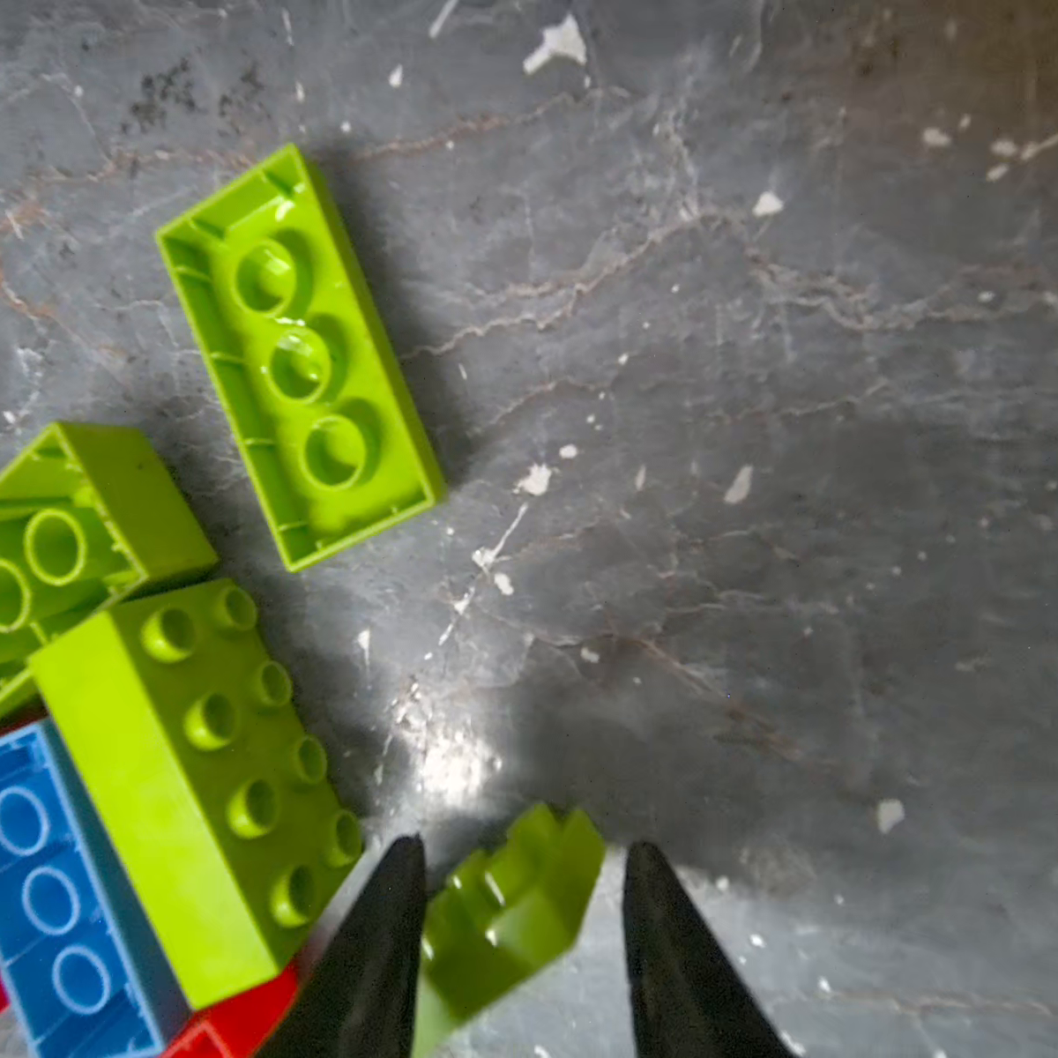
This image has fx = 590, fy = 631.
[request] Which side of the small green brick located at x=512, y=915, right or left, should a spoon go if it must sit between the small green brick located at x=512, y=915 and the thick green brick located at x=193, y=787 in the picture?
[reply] Left
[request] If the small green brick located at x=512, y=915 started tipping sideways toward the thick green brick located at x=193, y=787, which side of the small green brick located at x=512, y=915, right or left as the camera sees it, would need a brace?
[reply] Left
